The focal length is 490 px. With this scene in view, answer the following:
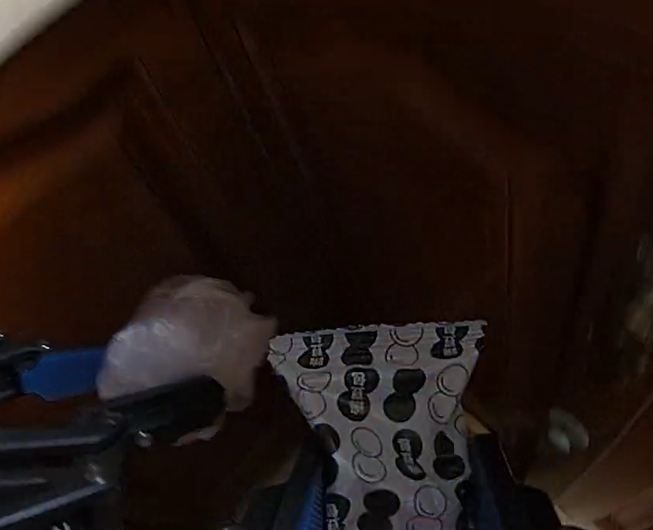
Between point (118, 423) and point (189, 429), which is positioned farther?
point (189, 429)

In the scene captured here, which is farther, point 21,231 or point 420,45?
point 21,231

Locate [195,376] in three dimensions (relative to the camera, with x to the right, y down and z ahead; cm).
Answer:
(-4.5, 3.7, 15.7)

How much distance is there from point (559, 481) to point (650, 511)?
131 mm

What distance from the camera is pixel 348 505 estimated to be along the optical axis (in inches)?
4.07

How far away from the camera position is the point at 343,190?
13.83 inches

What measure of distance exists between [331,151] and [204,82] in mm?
119

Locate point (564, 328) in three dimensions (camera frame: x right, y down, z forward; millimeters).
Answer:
(122, 31, 224)

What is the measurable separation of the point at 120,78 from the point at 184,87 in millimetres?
53

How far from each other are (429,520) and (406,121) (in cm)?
17.3

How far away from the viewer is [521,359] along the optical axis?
30.2 cm

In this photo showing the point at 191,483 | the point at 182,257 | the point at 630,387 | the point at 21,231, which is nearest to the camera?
the point at 630,387

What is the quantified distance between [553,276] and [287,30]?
0.604 feet

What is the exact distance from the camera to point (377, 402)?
0.114 m

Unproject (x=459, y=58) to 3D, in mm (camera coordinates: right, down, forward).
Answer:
(45, -75, 156)

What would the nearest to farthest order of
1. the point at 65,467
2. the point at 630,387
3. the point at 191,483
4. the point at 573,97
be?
the point at 65,467
the point at 573,97
the point at 630,387
the point at 191,483

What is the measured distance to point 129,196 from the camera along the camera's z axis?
0.356 meters

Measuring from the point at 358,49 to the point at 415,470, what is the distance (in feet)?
0.575

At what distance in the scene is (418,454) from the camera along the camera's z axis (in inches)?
4.17

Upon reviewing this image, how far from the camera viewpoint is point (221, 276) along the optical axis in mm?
473

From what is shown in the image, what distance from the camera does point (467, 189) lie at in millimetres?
215

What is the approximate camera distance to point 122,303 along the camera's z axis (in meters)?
0.400

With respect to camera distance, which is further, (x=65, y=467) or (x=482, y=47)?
(x=482, y=47)
